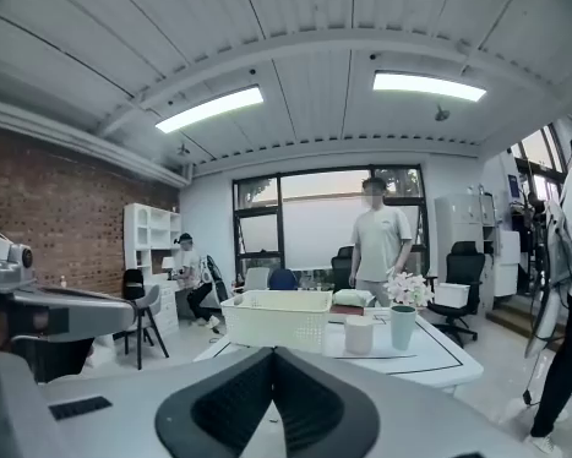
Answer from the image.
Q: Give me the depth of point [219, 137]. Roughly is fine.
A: 2.7m
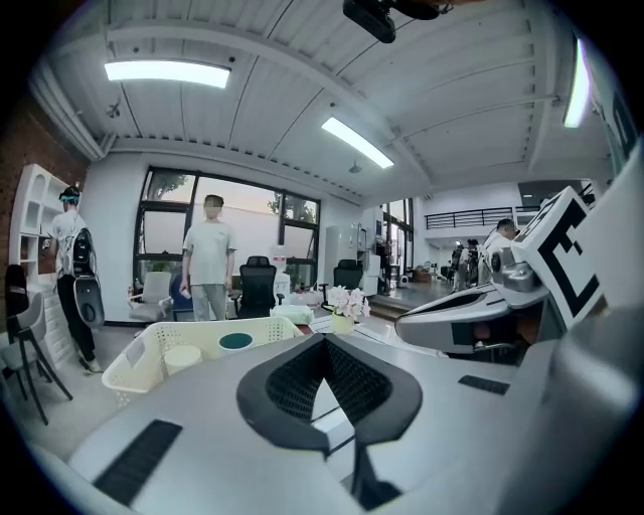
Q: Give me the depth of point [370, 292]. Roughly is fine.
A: 3.5m
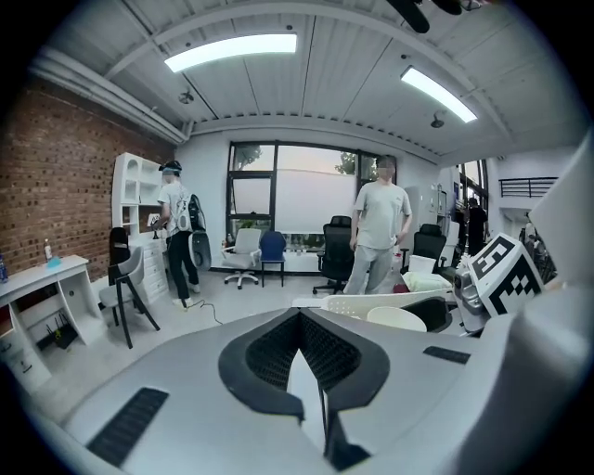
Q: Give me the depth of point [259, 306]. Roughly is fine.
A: 1.6m
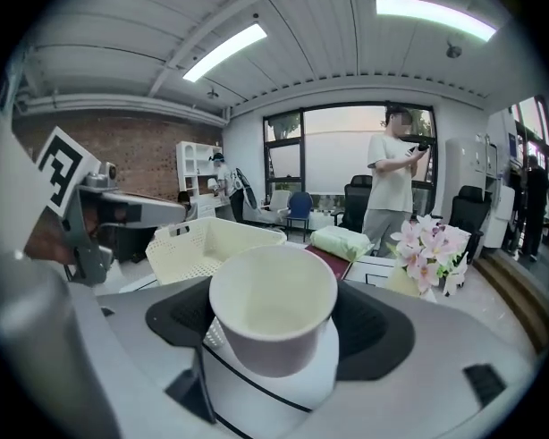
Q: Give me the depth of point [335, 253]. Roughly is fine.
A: 0.4m
